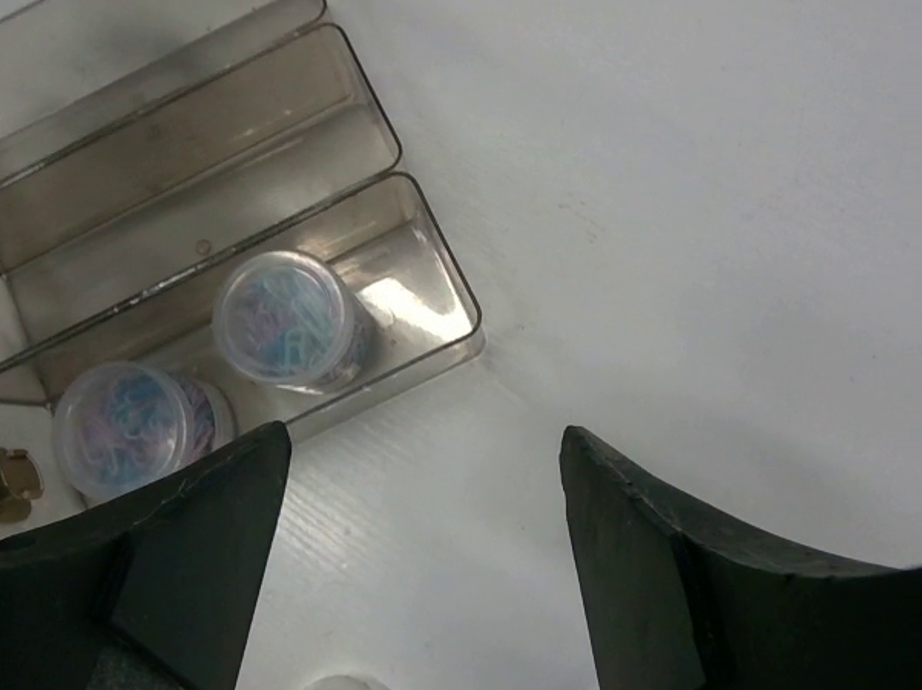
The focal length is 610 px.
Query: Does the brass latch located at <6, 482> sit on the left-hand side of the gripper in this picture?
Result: yes
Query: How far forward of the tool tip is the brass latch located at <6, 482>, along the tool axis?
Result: approx. 49 millimetres
